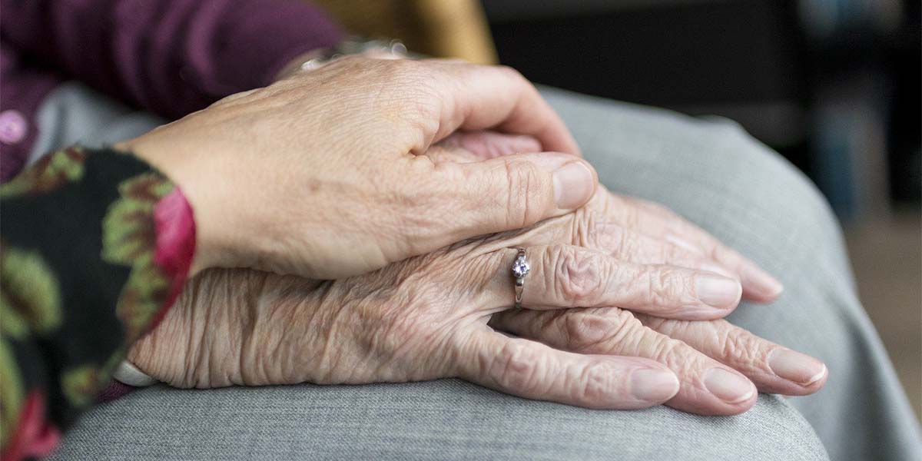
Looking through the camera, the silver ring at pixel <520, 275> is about 35.5 centimeters away.
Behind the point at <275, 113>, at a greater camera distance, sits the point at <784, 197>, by 9.3 centimeters.
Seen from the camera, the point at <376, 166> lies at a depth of 34.2 centimeters.
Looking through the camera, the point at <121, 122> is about 44.8 centimeters away.
